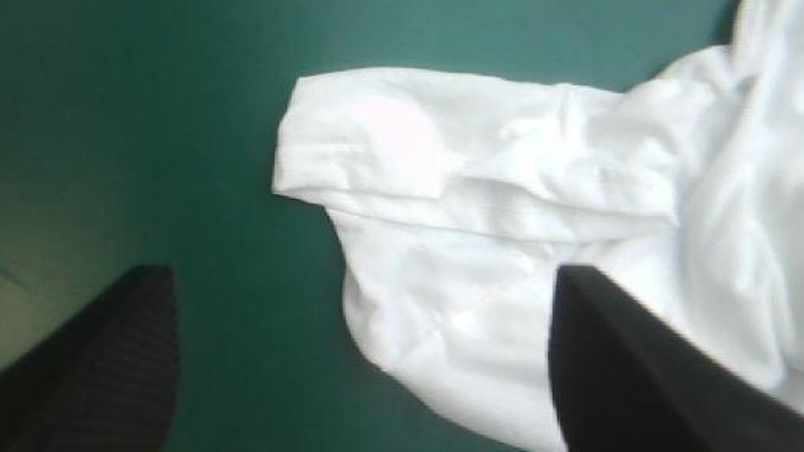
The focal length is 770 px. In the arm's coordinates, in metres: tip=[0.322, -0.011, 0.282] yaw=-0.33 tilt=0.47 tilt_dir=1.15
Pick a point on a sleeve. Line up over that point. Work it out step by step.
Sleeve: pixel (413, 146)
Going straight down, the gripper lands at: (344, 244)
Gap right in the image ≈ 0.031 m
Gap up in the image ≈ 0.040 m
Image right, in the arm's axes = (cos(yaw), sin(yaw)) = (cos(-0.33), sin(-0.33)) = (0.946, -0.324)
Image up, in the arm's axes = (-sin(yaw), cos(yaw)) = (0.324, 0.946)
Move = gap right · image right + gap up · image up = 0.031 · (0.946, -0.324) + 0.040 · (0.324, 0.946) = (0.042, 0.028) m
Goal = tip + move = (0.322, -0.011) + (0.042, 0.028) = (0.364, 0.017) m
Distance to move = √(0.042² + 0.028²) = 0.050 m
Lined up before moving (within 0.02 m)? 0.050 ≥ 0.02, so no
